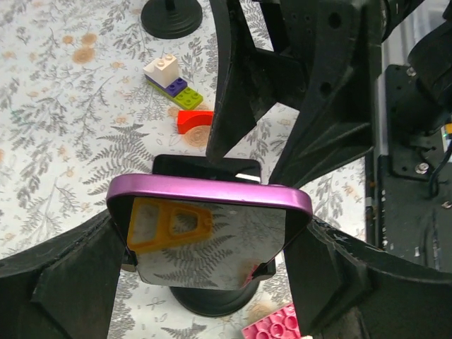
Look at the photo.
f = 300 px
Suppose a laser rangefinder on the camera measures both. Which reflection returns later, the green block near (188, 99) or the purple phone near (204, 229)?
the green block
With one ping from a sonar on the camera, would it pick up the echo off the green block near (188, 99) before the one off the purple phone near (204, 229)?
no
